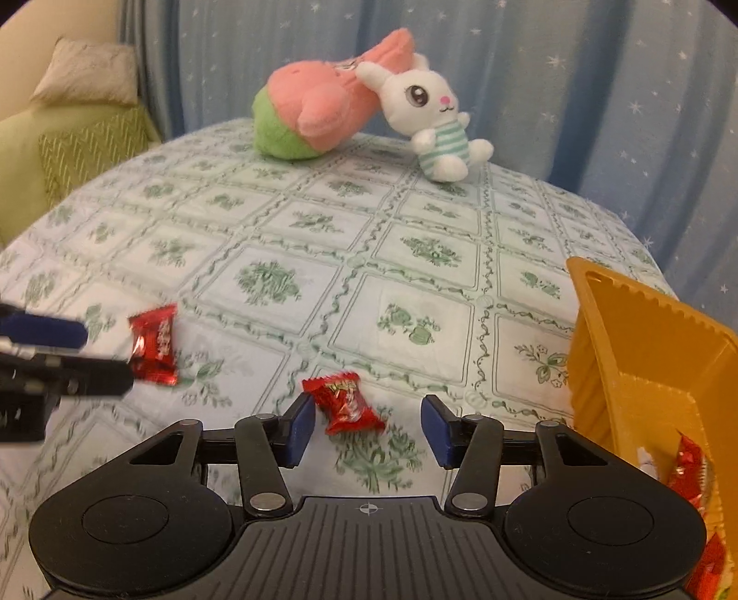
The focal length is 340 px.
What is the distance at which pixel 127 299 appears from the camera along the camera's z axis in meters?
0.20

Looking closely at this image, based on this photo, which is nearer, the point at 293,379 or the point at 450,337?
the point at 293,379

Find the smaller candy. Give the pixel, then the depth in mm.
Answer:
[344,402], 156 mm

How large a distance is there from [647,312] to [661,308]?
1.3 centimetres

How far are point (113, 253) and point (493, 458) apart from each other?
313 mm

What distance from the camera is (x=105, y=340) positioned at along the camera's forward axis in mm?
176

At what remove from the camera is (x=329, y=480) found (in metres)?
0.14

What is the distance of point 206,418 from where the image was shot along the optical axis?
0.16m

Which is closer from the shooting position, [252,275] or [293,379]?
[293,379]

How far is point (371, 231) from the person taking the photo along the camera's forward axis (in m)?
0.29

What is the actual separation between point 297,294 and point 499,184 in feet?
1.24

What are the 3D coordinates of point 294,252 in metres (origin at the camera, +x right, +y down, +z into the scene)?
(-0.057, -0.052, 0.261)

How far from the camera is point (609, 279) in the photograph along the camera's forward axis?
0.612 feet

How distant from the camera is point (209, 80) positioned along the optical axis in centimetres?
84.3

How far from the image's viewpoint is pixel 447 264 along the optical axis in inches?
10.70

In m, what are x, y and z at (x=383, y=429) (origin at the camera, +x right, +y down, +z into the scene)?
(0.008, 0.054, 0.165)

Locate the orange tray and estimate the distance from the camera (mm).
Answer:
(646,351), 198 mm

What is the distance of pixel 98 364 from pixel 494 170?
0.58 m

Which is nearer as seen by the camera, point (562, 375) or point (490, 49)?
point (562, 375)
